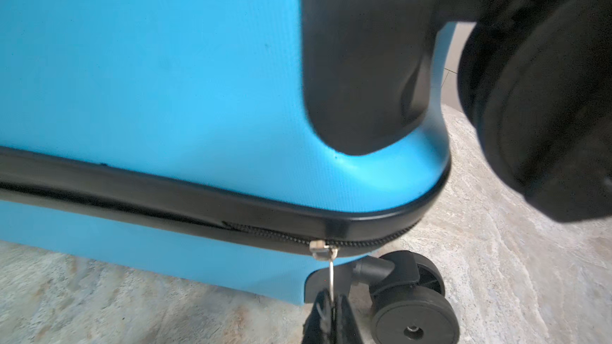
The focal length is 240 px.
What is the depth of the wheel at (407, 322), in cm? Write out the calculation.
Real span ≈ 5.5 cm
Edge pixels: (371, 321), (458, 325)
Span in pixels = √((458 - 371)² + (325 - 321)²) = 87 px
Distance = focal length · real span / span in pixels = 240 · 5.5 / 87 = 15.2 cm
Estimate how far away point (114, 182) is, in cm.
7.8
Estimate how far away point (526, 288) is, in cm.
24.4
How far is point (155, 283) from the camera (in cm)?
19.1
